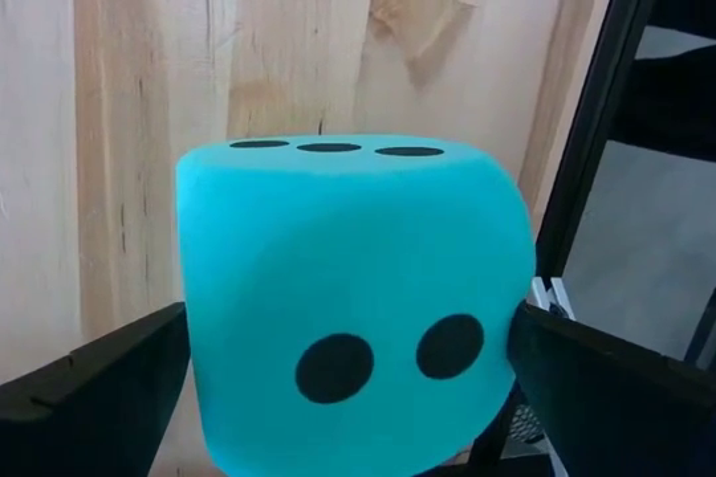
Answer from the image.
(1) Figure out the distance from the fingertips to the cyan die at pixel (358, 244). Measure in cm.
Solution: About 3.5cm
